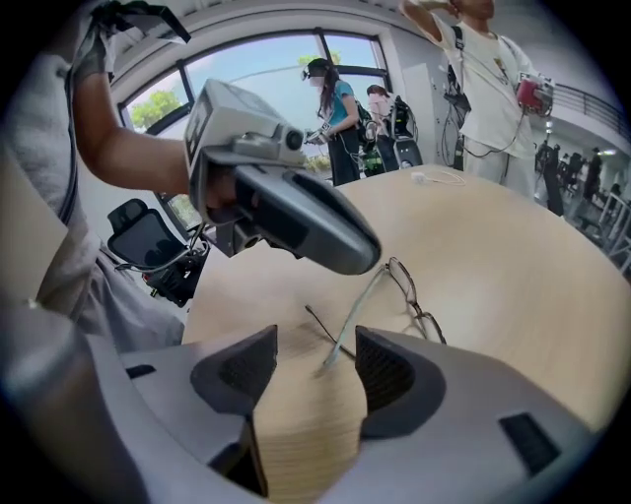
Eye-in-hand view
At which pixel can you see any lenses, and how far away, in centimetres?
(411, 294), 15.8 cm
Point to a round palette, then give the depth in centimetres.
I can't find the round palette in this picture.
